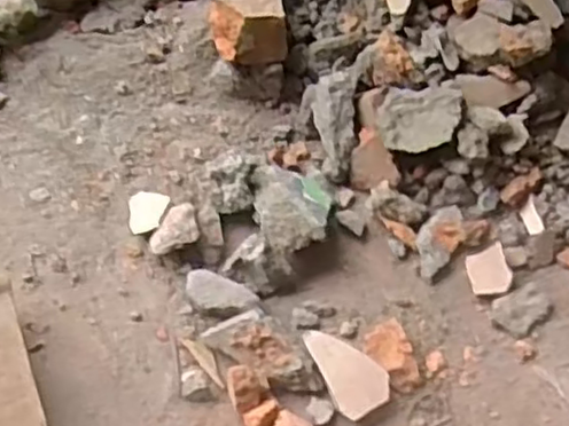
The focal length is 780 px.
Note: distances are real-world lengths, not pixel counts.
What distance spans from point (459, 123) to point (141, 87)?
0.268 meters

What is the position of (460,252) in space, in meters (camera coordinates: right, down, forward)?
(0.137, 0.031, 0.607)

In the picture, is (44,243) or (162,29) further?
(162,29)

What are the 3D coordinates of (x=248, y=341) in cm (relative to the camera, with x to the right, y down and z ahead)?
(-2.6, 9.1, 55.1)

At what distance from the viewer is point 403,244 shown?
1.986 ft

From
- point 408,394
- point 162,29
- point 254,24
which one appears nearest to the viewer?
point 408,394

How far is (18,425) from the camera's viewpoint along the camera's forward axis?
485 millimetres

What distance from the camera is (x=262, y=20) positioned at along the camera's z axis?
0.614 metres

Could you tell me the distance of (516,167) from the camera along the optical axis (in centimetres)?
60.6

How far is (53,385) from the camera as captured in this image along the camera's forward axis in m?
0.534

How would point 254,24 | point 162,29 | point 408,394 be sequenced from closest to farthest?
point 408,394, point 254,24, point 162,29

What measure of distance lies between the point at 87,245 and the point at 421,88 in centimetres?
29.1

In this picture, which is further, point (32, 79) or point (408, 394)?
point (32, 79)

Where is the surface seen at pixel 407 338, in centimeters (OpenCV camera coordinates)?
(8.9, 9.0, 56.2)

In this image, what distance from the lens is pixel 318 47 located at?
2.154 ft

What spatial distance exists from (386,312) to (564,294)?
13.3 cm

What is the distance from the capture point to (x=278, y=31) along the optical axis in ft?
2.036

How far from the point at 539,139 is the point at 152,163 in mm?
310

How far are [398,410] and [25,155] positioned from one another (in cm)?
35.1

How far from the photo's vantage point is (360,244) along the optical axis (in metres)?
0.614

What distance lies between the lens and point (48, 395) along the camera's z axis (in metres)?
0.530

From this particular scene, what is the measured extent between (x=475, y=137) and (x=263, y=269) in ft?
0.625

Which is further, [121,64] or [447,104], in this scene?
[121,64]
